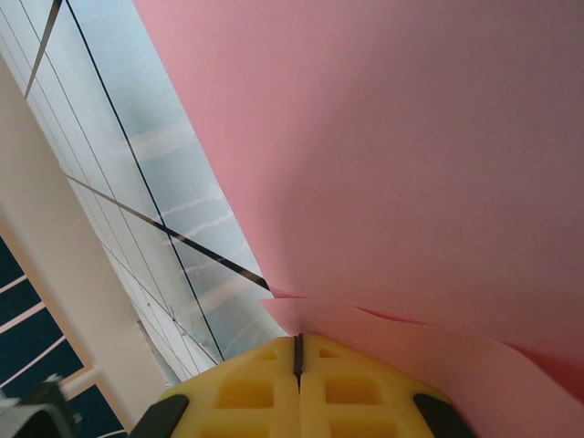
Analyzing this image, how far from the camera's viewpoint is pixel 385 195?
5.1 cm

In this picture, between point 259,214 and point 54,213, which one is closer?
point 259,214

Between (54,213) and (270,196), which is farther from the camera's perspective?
(54,213)

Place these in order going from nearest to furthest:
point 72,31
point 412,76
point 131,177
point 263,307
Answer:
point 412,76 < point 263,307 < point 72,31 < point 131,177

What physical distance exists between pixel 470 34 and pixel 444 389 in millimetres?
56

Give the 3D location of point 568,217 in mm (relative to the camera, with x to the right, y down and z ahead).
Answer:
(28, -1, 36)

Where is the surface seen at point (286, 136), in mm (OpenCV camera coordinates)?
(-1, -15, 63)

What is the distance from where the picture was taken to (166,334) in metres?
0.380

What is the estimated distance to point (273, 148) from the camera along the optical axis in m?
0.069

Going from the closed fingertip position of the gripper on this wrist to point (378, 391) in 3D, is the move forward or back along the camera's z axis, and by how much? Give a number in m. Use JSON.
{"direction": "back", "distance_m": 0.027}

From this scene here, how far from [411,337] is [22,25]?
0.292m

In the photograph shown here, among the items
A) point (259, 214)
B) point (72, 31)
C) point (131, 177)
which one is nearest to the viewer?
point (259, 214)

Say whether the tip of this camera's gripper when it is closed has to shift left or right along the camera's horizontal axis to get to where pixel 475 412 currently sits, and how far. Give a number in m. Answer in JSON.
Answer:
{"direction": "right", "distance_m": 0.029}

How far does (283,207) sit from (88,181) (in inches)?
12.07

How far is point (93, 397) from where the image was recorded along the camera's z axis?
673 millimetres

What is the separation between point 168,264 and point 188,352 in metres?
0.137

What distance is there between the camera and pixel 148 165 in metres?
0.144

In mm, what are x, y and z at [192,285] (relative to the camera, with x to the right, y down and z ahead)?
(-49, 31, 178)

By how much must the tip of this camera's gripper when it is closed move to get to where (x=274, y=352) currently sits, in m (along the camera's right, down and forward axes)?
(-0.006, -0.005, -0.012)

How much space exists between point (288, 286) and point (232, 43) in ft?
0.185

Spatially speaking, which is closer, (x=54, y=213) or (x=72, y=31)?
(x=72, y=31)

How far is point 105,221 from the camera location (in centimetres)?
35.1

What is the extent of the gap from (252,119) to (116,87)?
0.289 feet

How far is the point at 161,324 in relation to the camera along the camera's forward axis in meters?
0.367

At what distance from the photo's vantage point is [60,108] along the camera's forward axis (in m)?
0.257

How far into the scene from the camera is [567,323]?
0.133 feet

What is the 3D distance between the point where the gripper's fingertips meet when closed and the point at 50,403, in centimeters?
7.9
